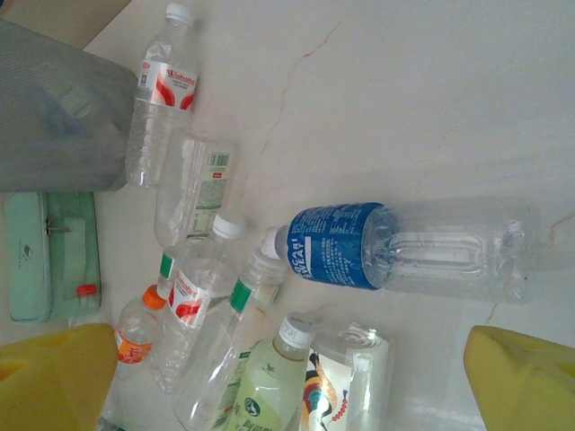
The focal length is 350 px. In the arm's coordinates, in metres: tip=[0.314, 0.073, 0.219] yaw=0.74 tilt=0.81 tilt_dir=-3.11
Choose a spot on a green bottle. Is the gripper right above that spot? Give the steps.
Green bottle: at (268, 399)
Going straight down, the gripper lands at: (466, 268)
Offset right in the picture ≈ -0.141 m
Offset up in the picture ≈ -0.117 m
Picture right, in the arm's axes = (cos(yaw), sin(yaw)) = (cos(0.74), sin(0.74)) = (0.738, 0.674)
Picture up, in the arm's axes = (-sin(yaw), cos(yaw)) = (-0.674, 0.738)
Move = offset right * picture right + offset up * picture up = -0.141 * (0.738, 0.674) + (-0.117) * (-0.674, 0.738) = (-0.025, -0.181) m
New position = tip + move = (0.314, 0.073) + (-0.025, -0.181) = (0.289, -0.108) m
Distance to move = sqrt((-0.025)^2 + (-0.181)^2) = 0.183 m
Lined up (within 0.02 m)? 0.183 >= 0.02, so no
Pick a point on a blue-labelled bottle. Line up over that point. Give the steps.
Blue-labelled bottle: at (454, 247)
Going straight down, the gripper lands at: (466, 268)
Offset right in the picture ≈ -0.008 m
Offset up in the picture ≈ 0.015 m
Picture right, in the arm's axes = (cos(yaw), sin(yaw)) = (cos(0.74), sin(0.74)) = (0.738, 0.674)
Picture up, in the arm's axes = (-sin(yaw), cos(yaw)) = (-0.674, 0.738)
Move = offset right * picture right + offset up * picture up = -0.008 * (0.738, 0.674) + 0.015 * (-0.674, 0.738) = (-0.016, 0.006) m
New position = tip + move = (0.314, 0.073) + (-0.016, 0.006) = (0.298, 0.079) m
Distance to move = sqrt((-0.016)^2 + 0.006^2) = 0.017 m
Lined up already (within 0.02 m)? 0.017 < 0.02, so yes
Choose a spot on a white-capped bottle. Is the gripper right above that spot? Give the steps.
White-capped bottle: at (168, 71)
Going straight down, the gripper lands at: (466, 268)
Offset right in the picture ≈ -0.308 m
Offset up in the picture ≈ 0.211 m
Picture right, in the arm's axes = (cos(yaw), sin(yaw)) = (cos(0.74), sin(0.74)) = (0.738, 0.674)
Picture up, in the arm's axes = (-sin(yaw), cos(yaw)) = (-0.674, 0.738)
Move = offset right * picture right + offset up * picture up = -0.308 * (0.738, 0.674) + 0.211 * (-0.674, 0.738) = (-0.370, -0.052) m
New position = tip + move = (0.314, 0.073) + (-0.370, -0.052) = (-0.056, 0.021) m
Distance to move = sqrt((-0.370)^2 + (-0.052)^2) = 0.374 m
Lined up (within 0.02 m)? 0.374 >= 0.02, so no
